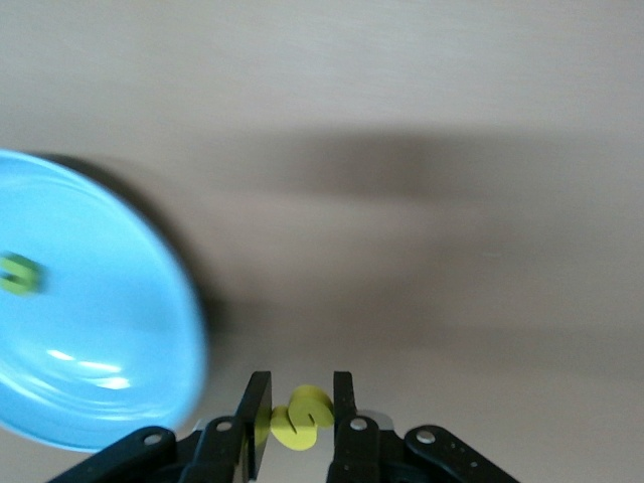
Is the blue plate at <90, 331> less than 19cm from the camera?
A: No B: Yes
A
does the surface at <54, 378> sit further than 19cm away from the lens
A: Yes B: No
A
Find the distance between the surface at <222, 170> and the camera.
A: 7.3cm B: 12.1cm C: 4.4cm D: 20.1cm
D
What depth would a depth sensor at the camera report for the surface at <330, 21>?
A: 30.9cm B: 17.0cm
B
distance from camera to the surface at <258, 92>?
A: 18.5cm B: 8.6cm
A
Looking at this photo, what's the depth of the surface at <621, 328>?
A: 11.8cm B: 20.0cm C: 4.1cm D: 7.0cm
B
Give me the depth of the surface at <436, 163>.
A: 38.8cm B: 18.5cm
B
